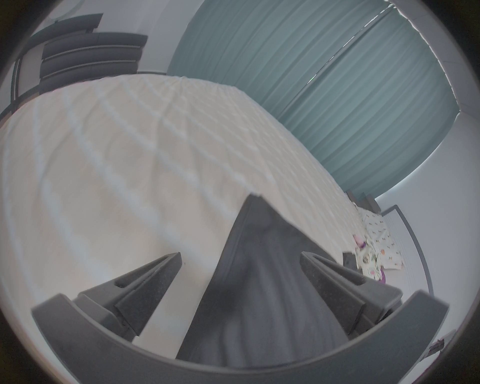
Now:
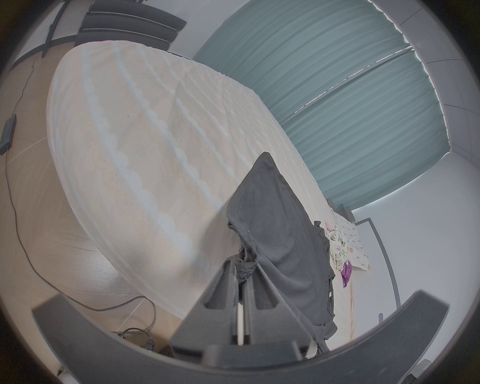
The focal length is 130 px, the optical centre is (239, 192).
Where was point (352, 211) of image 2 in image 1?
[376, 199]
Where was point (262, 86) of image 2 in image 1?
[248, 79]
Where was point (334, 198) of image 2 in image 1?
[354, 188]
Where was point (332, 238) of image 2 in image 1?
[365, 261]
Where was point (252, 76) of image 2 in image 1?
[233, 72]
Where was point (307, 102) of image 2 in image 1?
[303, 85]
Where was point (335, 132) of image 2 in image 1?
[343, 113]
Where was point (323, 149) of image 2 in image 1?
[333, 135]
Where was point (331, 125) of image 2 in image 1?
[337, 106]
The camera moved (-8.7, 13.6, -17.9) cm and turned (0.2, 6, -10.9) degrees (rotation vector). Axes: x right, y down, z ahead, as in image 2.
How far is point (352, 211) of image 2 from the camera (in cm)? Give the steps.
In image 1: (376, 199)
Lens distortion: too large to triangulate
Estimated depth ≈ 159.0 cm
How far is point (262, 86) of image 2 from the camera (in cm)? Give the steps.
In image 1: (248, 79)
Lens distortion: too large to triangulate
Estimated depth ≈ 133.6 cm
